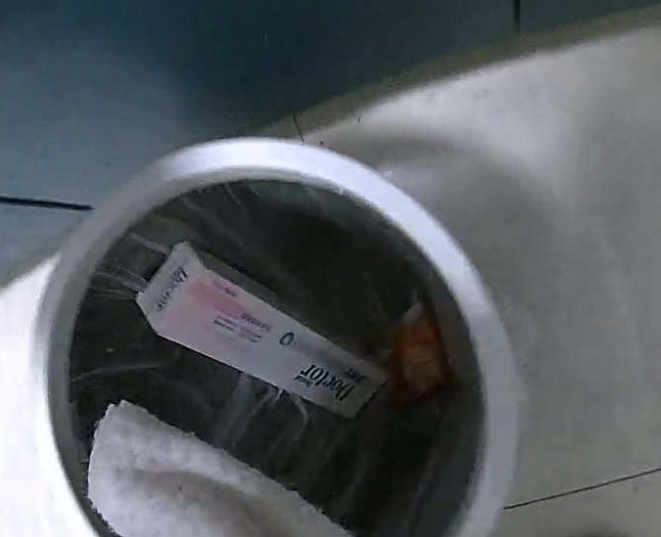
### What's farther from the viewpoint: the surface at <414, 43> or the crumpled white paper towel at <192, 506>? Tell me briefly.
The farther one is the surface at <414, 43>.

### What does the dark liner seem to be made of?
Thin plastic

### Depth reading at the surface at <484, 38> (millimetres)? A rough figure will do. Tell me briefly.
About 412 mm.

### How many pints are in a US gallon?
There are 8 US pints in a US gallon.

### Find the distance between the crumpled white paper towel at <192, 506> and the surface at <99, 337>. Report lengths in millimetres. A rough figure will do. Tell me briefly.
Roughly 235 mm.

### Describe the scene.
A round bin with a pale rim and a dark liner stands on a floor with pale and dark blue-grey areas. Inside are a white-and-pink box with printed text, a small orange item and a white, soft-looking piece of paper or cloth.

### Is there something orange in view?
Yes, there is a small orange item near the end of the box.

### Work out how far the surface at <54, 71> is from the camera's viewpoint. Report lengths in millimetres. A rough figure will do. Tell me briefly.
Estimated at 266 mm.

